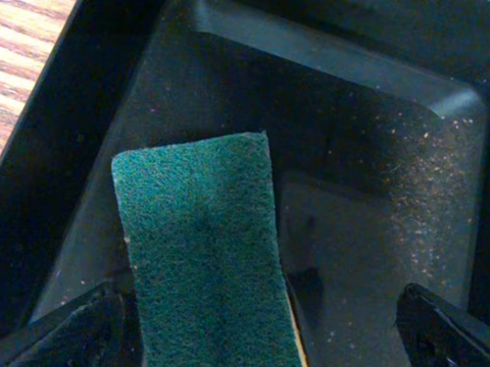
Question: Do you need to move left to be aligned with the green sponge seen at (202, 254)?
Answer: Yes

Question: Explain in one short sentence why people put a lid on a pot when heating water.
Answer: A lid traps heat, so the water boils sooner.

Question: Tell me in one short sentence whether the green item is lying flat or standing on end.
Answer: The green item is lying flat.

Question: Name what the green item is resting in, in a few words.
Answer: A dark, shallow tray

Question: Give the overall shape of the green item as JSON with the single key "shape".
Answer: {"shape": "rectangle"}

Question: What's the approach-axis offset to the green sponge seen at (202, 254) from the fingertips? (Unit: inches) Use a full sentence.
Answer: The green sponge seen at (202, 254) lies ahead of the gripper tips, along the gripper axis, by 1.2 in.

